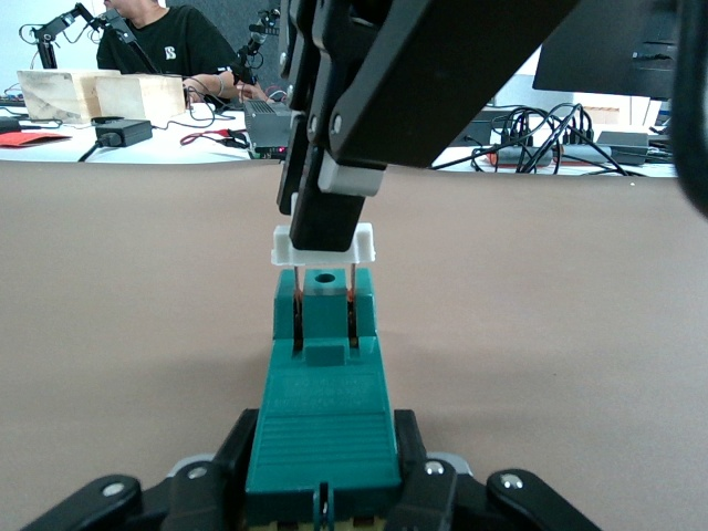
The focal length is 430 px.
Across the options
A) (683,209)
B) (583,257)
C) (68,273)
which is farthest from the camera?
(683,209)

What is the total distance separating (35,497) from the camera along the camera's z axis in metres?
0.138

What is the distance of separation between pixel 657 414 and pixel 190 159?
598 millimetres

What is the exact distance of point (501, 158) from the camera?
659 millimetres

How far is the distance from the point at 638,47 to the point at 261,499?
0.936m

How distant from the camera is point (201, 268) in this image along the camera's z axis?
0.293 meters

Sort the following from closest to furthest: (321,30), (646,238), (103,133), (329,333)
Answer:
(321,30), (329,333), (646,238), (103,133)

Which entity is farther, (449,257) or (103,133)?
(103,133)

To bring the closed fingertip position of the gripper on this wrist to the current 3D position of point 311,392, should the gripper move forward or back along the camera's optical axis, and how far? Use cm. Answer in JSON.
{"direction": "back", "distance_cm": 2.3}

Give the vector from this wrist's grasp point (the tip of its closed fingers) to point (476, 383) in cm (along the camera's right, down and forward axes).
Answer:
(6.5, -1.0, 3.2)

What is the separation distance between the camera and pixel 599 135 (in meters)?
0.782

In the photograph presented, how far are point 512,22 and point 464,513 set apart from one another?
114 millimetres

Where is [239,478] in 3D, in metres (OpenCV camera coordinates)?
(-0.035, 0.061, 0.126)

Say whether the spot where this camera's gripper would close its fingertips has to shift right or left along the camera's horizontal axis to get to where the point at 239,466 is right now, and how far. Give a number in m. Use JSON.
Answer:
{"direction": "left", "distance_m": 0.025}

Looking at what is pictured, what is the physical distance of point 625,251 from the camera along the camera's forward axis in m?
0.350

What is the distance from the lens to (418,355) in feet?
0.702

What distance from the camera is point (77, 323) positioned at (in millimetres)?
227

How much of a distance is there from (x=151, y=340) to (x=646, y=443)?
227mm

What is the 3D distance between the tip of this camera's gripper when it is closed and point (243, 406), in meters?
0.040

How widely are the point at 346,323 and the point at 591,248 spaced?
0.907 ft

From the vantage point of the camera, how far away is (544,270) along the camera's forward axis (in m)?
0.310

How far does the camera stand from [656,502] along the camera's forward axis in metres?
0.144

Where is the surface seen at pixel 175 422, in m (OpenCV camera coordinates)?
(-0.072, 0.060, 0.169)

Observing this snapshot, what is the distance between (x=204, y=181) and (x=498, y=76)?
0.444 meters

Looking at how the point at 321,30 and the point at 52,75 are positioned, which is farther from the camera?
the point at 52,75

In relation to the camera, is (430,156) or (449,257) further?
(449,257)

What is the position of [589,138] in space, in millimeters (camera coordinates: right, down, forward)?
(384, -218, 706)
